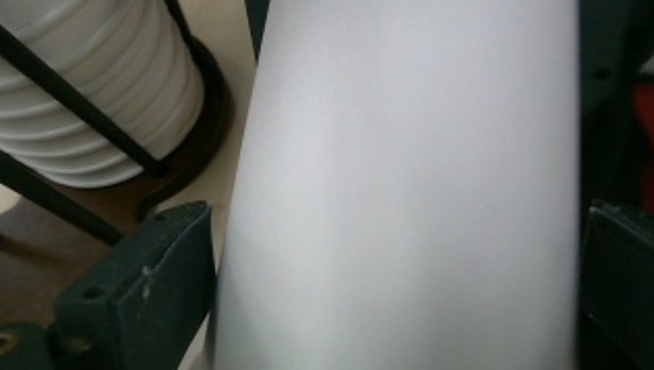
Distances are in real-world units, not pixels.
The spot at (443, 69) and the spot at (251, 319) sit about 0.048 metres from each other.
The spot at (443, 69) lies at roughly 0.066 metres from the camera.
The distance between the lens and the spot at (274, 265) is 0.068 metres.
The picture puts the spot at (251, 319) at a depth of 0.070 metres.
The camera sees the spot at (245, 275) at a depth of 0.072 metres.
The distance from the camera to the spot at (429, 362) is 0.062 metres.
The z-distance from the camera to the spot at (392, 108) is 0.066 metres.
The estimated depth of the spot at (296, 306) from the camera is 0.066 metres.
